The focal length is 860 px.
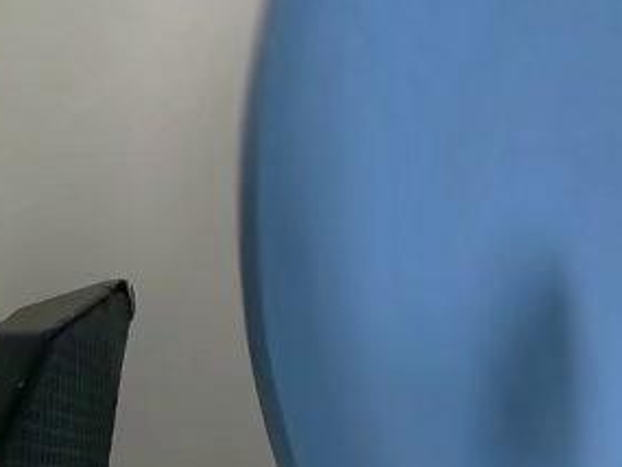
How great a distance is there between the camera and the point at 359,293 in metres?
0.113

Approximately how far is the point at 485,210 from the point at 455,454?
3.3 centimetres

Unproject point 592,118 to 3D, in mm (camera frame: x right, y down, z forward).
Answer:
(40, -16, 122)

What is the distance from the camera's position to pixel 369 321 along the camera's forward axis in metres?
0.113

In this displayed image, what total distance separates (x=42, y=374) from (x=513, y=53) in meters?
0.079

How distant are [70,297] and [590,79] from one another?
7.9 centimetres

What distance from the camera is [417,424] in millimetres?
114

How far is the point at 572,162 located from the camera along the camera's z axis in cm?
11.7

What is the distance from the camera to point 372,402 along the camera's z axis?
11.3cm

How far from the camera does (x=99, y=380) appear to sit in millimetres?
92

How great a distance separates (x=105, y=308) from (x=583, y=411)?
6.7 centimetres

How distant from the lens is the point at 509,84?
0.396 feet

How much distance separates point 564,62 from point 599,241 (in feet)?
0.090

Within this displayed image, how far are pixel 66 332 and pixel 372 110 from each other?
0.051m

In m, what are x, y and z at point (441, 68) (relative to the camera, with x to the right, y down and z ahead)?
(0.018, -0.022, 0.118)

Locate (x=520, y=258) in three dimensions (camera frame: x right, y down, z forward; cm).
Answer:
(2.8, 0.3, 11.4)

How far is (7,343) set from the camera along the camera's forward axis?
0.255ft

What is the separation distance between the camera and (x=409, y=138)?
115 millimetres
